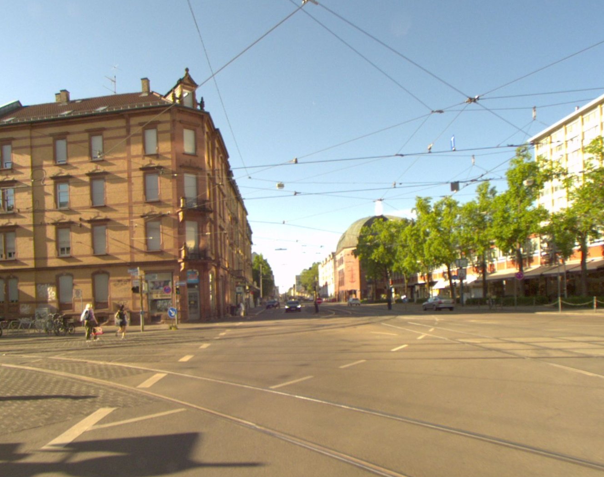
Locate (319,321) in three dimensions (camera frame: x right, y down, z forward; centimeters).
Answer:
(50, 279, 1353)

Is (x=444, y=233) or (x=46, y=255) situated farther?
(x=444, y=233)

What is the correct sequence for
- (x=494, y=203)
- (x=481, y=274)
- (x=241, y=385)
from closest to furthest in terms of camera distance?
(x=241, y=385) → (x=494, y=203) → (x=481, y=274)

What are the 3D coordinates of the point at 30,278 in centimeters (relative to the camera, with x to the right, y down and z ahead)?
(-2221, 328, 3204)

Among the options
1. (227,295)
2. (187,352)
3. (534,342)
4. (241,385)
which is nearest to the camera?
(241,385)

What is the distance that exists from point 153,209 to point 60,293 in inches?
410

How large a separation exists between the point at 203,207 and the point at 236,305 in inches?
533

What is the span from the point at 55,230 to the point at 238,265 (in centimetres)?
2352

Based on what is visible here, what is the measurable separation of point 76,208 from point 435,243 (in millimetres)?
44479

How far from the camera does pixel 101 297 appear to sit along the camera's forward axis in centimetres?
3167

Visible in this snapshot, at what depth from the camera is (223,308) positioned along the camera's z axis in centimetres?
3620

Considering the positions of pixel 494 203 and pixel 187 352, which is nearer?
pixel 187 352

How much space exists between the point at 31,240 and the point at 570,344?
120 feet

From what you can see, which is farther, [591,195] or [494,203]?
[494,203]

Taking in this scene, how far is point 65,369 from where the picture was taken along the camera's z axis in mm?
9805

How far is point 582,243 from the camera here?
41.0 meters

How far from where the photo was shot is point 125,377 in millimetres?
8389

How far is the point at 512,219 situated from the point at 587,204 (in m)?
8.35

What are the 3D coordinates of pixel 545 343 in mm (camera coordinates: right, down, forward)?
(4677, 2084, 8242)

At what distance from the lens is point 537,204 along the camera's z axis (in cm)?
3540

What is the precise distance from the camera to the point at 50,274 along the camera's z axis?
32.0m

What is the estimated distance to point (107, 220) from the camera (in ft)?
105

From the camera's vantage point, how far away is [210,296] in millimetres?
32275
